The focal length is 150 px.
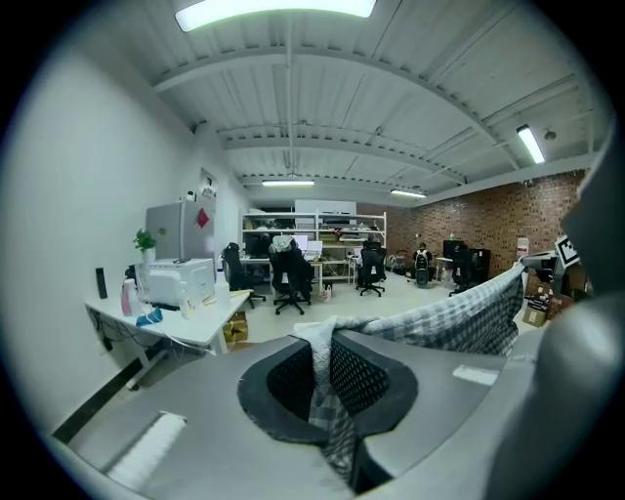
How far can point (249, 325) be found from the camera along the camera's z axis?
1.729 meters

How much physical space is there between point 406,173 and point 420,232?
86.86 inches

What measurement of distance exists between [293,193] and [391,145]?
268.7 centimetres

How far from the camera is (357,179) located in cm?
361.6

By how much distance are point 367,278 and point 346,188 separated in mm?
2689

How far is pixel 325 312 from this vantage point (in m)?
2.162

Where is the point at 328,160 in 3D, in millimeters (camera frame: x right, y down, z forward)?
(289, -1921, 2764)

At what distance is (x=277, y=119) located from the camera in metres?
1.594

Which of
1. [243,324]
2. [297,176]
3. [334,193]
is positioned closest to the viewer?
[243,324]

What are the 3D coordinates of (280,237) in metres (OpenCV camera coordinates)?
(-0.449, -0.192, 1.898)

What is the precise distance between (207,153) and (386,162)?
3247 mm

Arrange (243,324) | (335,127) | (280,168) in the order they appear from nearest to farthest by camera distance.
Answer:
(243,324), (335,127), (280,168)

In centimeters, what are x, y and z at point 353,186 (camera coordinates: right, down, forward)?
(103.1, -179.1, 368.7)

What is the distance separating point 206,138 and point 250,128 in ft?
2.129

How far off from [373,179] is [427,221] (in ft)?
7.404

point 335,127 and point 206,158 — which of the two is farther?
point 335,127

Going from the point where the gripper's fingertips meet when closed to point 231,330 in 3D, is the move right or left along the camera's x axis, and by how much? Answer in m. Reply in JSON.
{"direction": "left", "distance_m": 0.906}

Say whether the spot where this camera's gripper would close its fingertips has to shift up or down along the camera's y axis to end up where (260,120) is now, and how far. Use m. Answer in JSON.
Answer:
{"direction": "up", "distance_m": 1.904}

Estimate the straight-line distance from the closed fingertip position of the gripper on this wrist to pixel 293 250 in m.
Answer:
1.924

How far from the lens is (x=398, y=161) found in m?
2.263

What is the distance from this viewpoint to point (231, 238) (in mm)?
2920

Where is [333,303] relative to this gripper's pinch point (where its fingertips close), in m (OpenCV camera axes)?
(0.326, 0.860, 2.419)

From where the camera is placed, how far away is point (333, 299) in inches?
105.51

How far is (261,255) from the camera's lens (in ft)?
10.429

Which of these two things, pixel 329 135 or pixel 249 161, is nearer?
pixel 329 135

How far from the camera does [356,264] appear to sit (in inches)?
122.09
